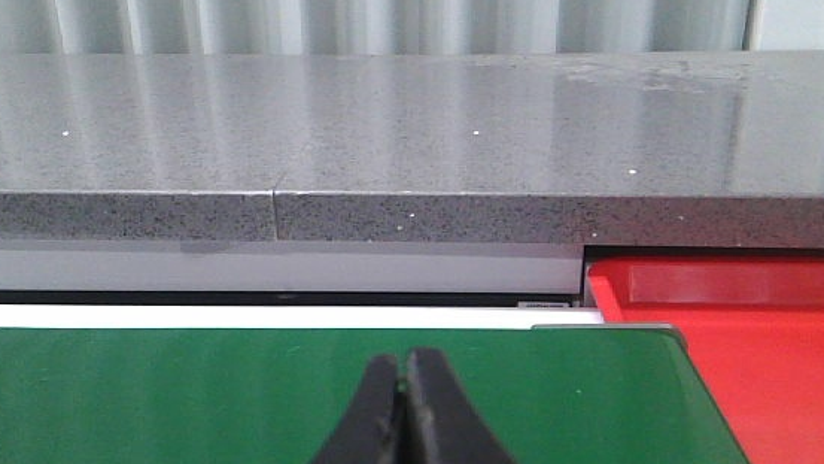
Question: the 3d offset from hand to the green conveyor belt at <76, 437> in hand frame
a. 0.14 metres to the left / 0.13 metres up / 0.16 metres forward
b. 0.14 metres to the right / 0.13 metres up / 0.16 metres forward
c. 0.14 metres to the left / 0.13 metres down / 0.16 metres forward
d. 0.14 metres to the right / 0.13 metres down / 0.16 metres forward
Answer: c

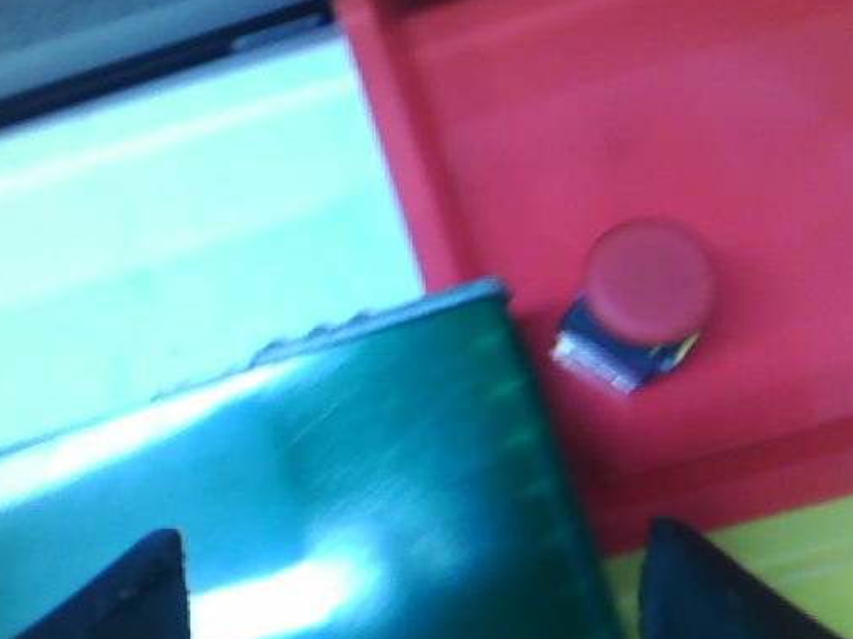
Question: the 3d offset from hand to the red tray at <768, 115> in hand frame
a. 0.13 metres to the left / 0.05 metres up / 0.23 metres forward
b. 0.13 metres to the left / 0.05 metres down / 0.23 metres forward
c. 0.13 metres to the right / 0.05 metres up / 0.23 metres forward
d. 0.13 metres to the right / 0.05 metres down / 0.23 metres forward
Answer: c

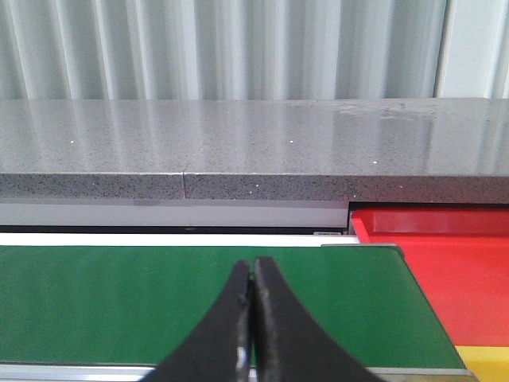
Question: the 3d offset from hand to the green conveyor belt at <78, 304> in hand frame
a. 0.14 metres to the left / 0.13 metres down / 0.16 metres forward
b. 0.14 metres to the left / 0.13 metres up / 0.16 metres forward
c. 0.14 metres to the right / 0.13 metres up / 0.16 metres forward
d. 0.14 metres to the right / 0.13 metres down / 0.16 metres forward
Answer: a

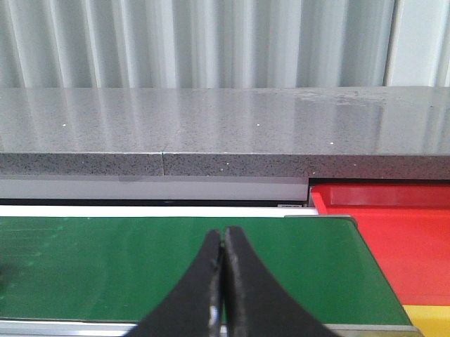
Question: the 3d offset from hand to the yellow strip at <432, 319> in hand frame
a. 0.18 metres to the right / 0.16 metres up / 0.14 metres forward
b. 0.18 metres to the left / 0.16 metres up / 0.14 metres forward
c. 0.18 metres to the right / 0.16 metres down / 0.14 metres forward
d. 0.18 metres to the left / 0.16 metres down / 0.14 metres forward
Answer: c

